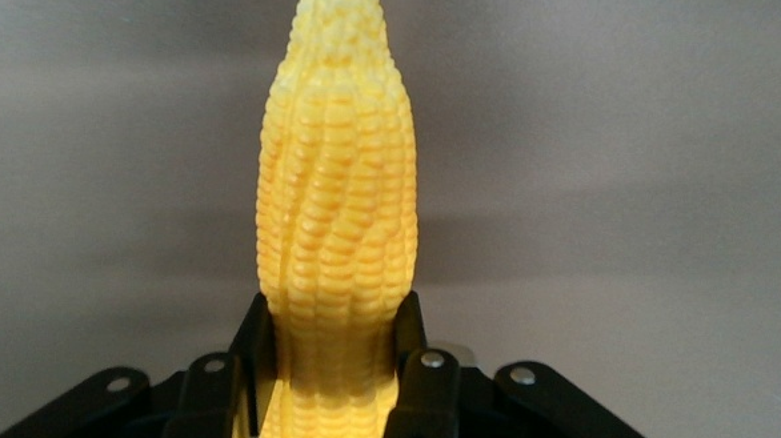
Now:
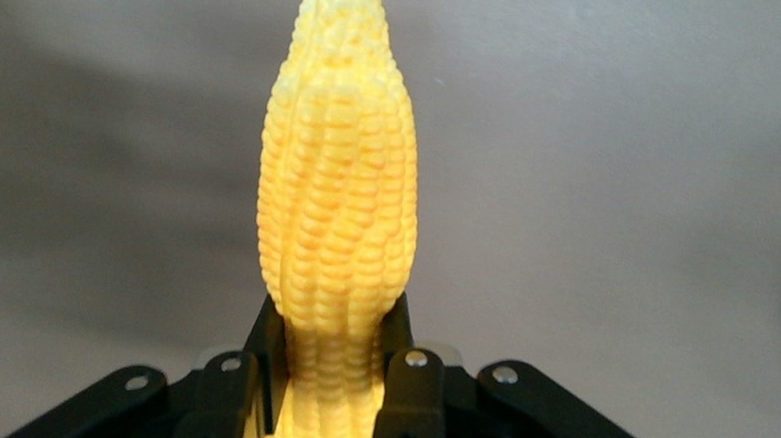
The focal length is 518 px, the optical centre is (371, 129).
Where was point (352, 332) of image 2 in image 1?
moved
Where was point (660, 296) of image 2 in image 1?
[615, 255]
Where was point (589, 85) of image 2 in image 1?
out of view
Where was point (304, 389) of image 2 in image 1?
moved
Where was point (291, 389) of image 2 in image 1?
moved
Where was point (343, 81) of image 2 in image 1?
moved
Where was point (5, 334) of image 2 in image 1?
out of view
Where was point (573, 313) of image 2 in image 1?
[462, 325]
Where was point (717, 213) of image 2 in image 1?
[685, 62]
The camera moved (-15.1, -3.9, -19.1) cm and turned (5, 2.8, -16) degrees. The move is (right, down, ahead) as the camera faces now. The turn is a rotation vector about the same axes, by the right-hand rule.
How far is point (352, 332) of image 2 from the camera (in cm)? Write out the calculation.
In image 1: it moved, so can't triangulate
Depth ≈ 13.4 cm
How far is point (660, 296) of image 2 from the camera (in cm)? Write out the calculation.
In image 1: (615, 255)
Lens distortion: small
Corrected for the turn = (615, 255) rotated by (-5, -2.8, 16) degrees = (541, 361)
Parallax in x = 541 − 660 = -119 px
Pixels from centre = 541 − 371 = 170 px
Depth = (focal length × move right − pixels from centre × move ahead) ÷ parallax = (518 × (-15.1) − 170 × (-19.1)) ÷ (-119) = (-7821.8 − (-3247)) ÷ (-119) = -4574.8 ÷ (-119) = 38.4 cm
